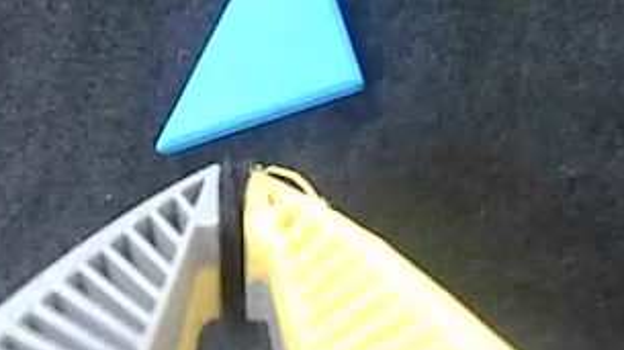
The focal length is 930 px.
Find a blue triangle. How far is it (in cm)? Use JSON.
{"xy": [271, 25], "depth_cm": 14.1}
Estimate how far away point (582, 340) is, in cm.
13.4
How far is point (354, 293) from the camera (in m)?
0.104
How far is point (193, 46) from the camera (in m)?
0.152
